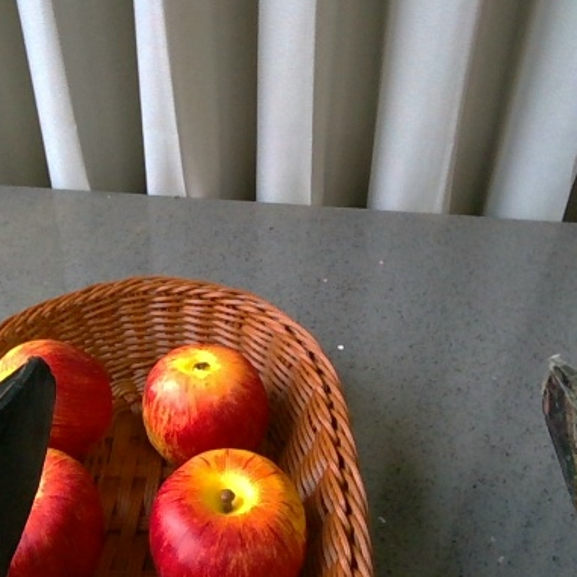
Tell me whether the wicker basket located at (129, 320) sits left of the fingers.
Yes.

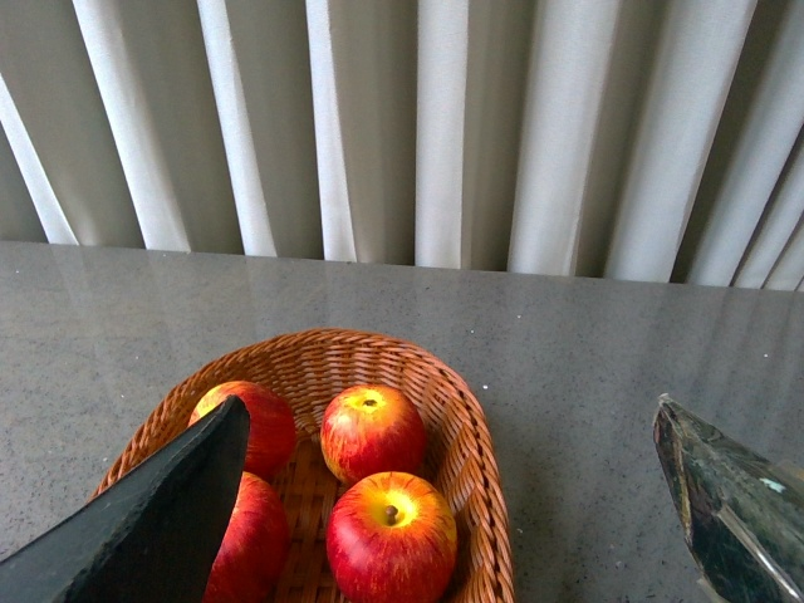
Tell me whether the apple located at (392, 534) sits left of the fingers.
Yes.

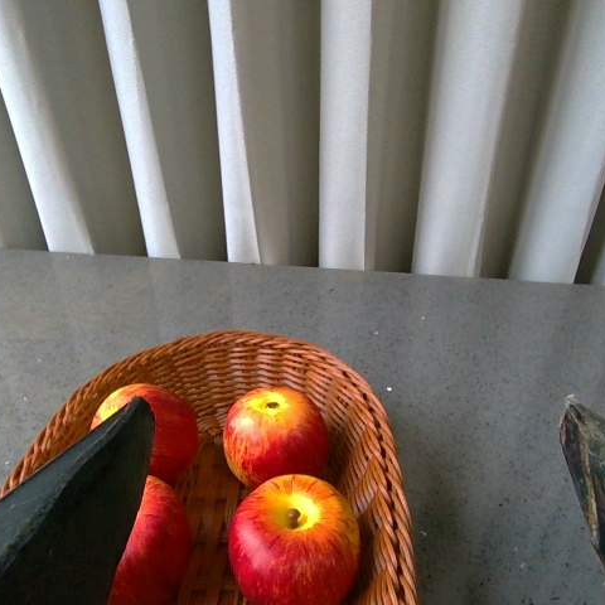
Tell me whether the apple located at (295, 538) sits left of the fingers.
Yes.

